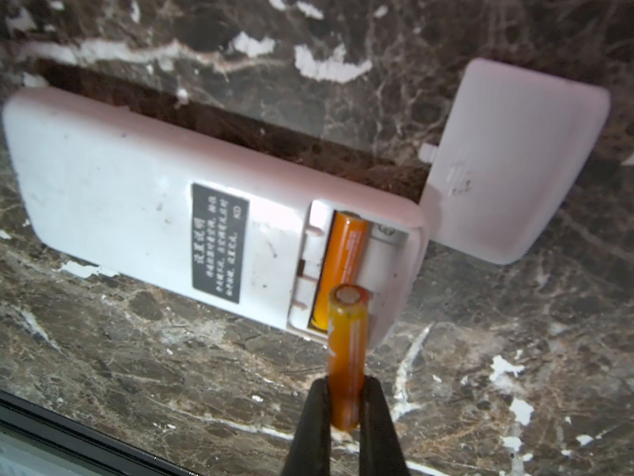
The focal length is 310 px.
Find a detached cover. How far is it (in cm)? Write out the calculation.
Pixel: (525, 120)
Endpoints: (442, 137), (571, 184)
Apparent size = √((571 - 442)² + (184 - 137)²) = 137 px
Real size ≈ 3.5 cm
Distance from the camera = focal length × real size / apparent size = 310 × 3.5 / 137 = 7.9 cm
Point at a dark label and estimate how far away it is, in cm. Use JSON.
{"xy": [219, 216], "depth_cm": 9.0}
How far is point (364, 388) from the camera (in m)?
0.09
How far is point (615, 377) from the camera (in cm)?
11.0
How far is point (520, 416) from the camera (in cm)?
12.7
